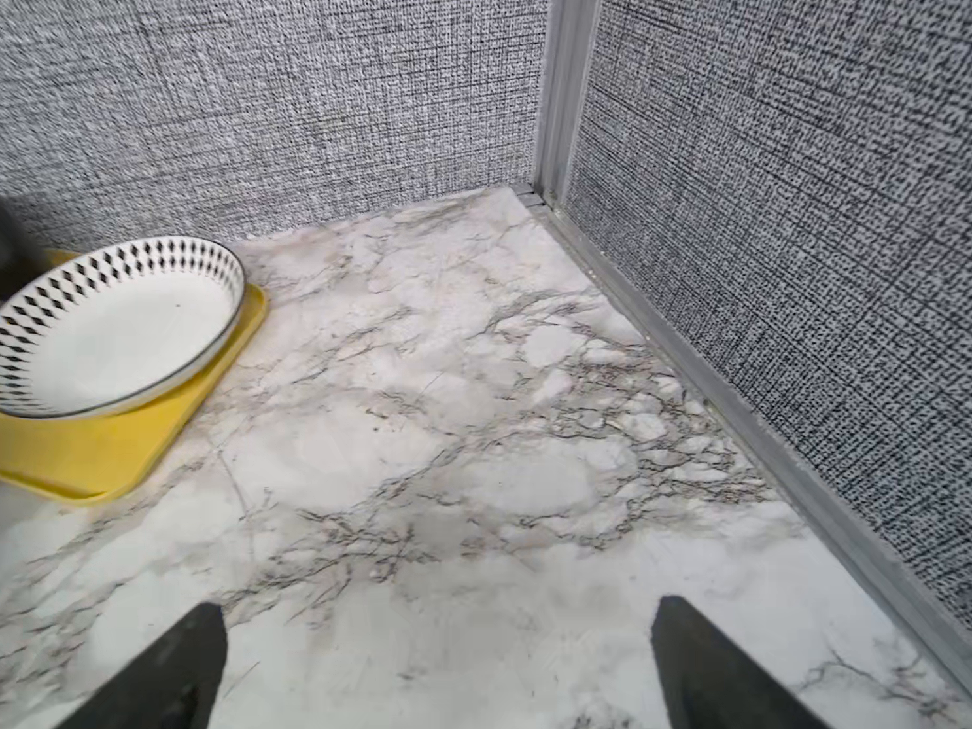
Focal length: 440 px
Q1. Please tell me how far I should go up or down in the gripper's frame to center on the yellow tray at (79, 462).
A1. 102 mm down

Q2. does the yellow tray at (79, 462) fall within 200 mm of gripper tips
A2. no

